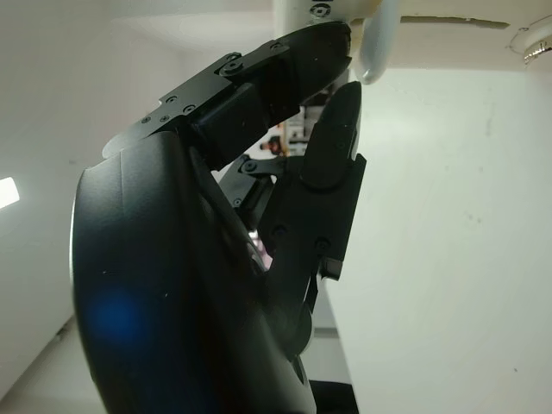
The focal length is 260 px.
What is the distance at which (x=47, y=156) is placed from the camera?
2.66 metres

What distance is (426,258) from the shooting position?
0.29 m

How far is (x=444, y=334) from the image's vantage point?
0.26m

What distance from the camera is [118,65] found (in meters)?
3.14

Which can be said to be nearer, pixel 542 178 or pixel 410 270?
pixel 542 178

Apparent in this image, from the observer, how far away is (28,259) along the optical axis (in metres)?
2.67

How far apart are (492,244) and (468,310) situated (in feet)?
0.23

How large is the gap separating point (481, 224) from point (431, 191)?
0.08 metres

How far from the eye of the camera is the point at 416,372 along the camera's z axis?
316mm

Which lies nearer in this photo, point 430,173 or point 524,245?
point 524,245

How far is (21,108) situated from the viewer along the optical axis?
236.6cm

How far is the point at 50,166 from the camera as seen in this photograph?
2690 mm

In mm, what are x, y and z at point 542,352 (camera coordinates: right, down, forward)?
(179, 99, 158)

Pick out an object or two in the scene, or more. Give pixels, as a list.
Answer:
- lever knob (378,43)

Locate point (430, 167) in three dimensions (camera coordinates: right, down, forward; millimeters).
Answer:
(177, -36, 281)

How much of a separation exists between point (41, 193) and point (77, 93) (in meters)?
1.15

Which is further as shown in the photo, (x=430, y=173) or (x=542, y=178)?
(x=430, y=173)

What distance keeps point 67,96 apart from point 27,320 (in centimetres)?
250.3
